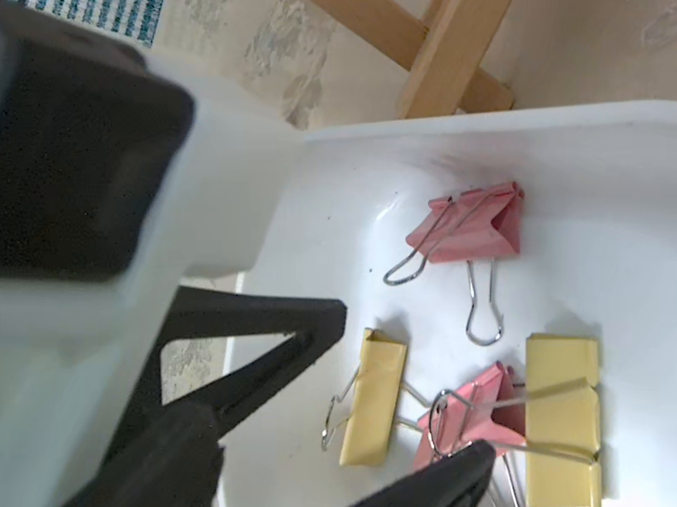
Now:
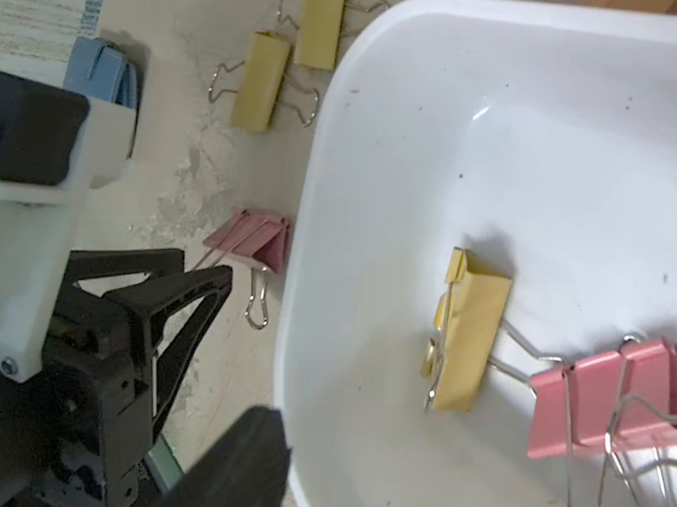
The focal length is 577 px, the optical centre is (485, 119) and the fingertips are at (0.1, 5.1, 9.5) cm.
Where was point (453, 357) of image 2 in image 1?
[359, 415]
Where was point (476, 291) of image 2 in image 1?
[375, 354]
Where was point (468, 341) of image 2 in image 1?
[373, 401]
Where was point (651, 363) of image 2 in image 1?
[492, 384]
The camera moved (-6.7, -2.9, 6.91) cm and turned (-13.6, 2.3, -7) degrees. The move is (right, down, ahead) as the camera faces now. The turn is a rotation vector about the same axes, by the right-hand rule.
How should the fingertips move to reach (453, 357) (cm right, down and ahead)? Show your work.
In image 1: (359, 415)
Lens distortion: small
With the camera's turn undone = (359, 415) rotated by (13.6, -2.3, 7) degrees = (321, 243)
Shift in x = 321 − 453 = -132 px
Pixels from centre = 321 − 485 = -164 px
Depth = (focal length × move right − pixels from centre × move ahead) ÷ shift = (577 × (-6.7) − (-164) × 6.91) ÷ (-132) = (-3865.9 − (-1133.24)) ÷ (-132) = -2732.66 ÷ (-132) = 20.7 cm
Right of the camera ≈ -1.1 cm
Down from the camera ≈ 8.0 cm
Offset = (right, down, depth) − fingertips = (-1.1, 8.0, 20.7) − (0.1, 5.1, 9.5) = (-1.2, 2.9, 11.2) cm
If I closed now, would that point be between the fingertips? no
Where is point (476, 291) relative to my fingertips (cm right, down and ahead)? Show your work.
In image 1: (375, 354)
Lens distortion: small
With the camera's turn undone = (375, 354) rotated by (13.6, -2.3, 7) degrees = (340, 192)
Shift in x = 340 − 476 = -136 px
Pixels from centre = 340 − 485 = -145 px
Depth = (focal length × move right − pixels from centre × move ahead) ÷ shift = (577 × (-6.7) − (-145) × 6.91) ÷ (-136) = (-3865.9 − (-1001.95)) ÷ (-136) = -2863.95 ÷ (-136) = 21.1 cm
Right of the camera ≈ -0.3 cm
Down from the camera ≈ 5.9 cm
Offset = (right, down, depth) − fingertips = (-0.3, 5.9, 21.1) − (0.1, 5.1, 9.5) = (-0.4, 0.8, 11.6) cm
If I closed now, would that point be between the fingertips? no
